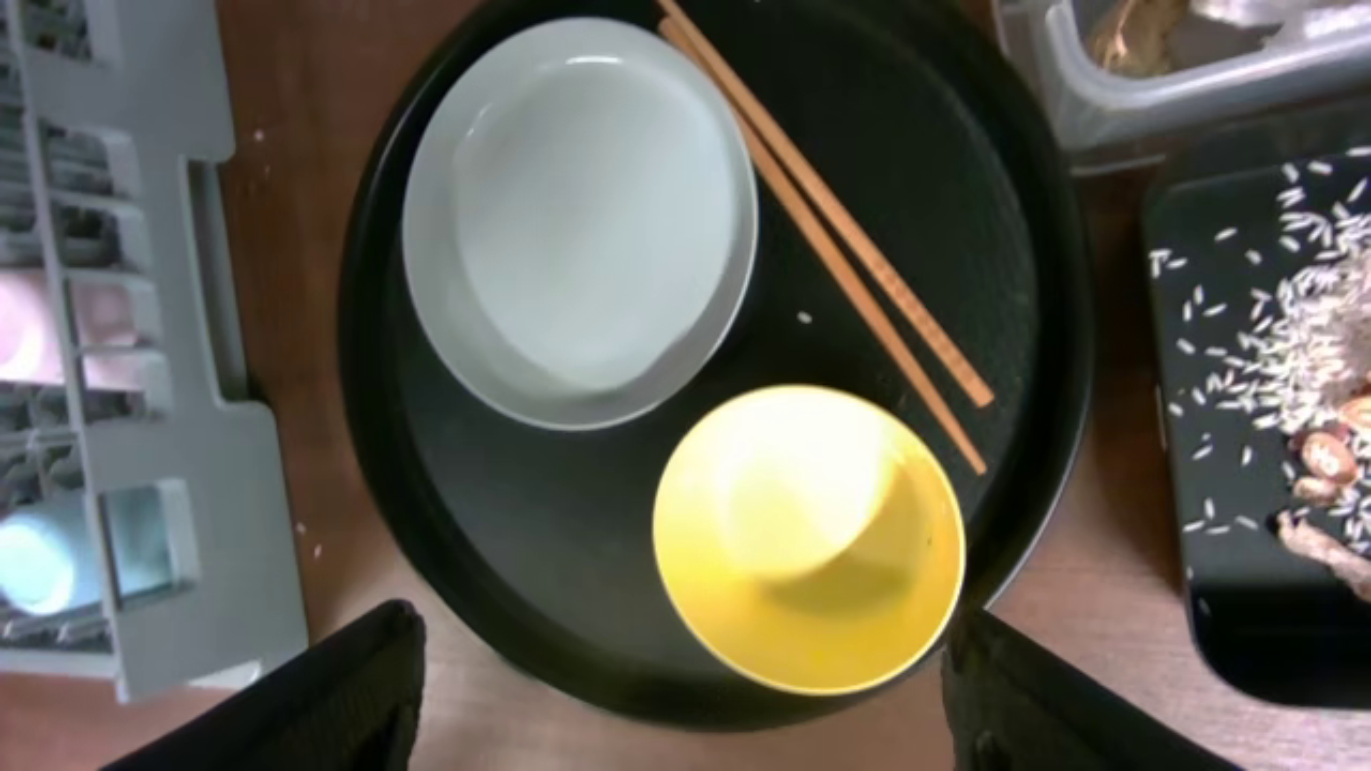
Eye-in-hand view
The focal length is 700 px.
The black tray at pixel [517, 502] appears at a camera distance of 371 millimetres.
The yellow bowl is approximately 119 millimetres in width.
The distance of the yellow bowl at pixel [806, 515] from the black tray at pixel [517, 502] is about 156 millimetres.
